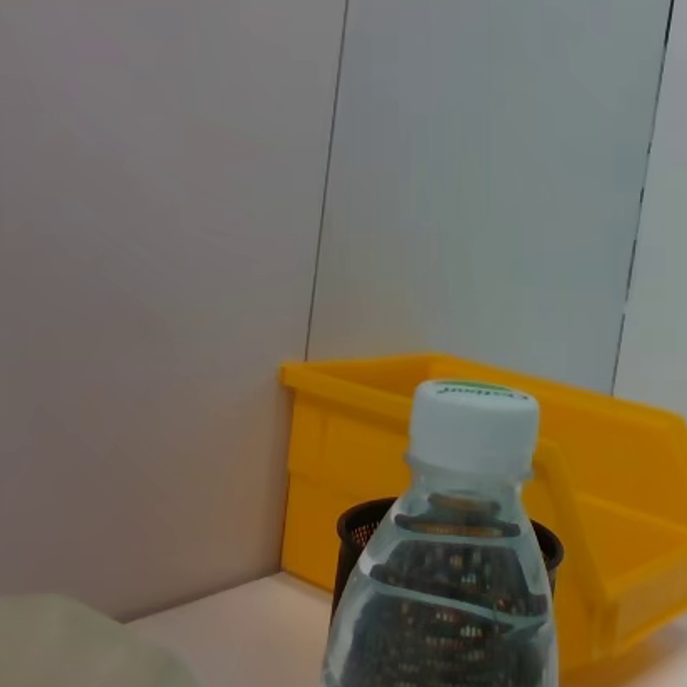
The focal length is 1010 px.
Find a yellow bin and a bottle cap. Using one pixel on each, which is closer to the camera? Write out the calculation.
Yellow bin: at (617, 487), depth ≈ 59.0 cm
Bottle cap: at (469, 426), depth ≈ 23.4 cm
Depths: 23.4 < 59.0
Closer: bottle cap
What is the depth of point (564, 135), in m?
0.77
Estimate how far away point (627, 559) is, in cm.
57.4
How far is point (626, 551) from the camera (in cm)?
57.5
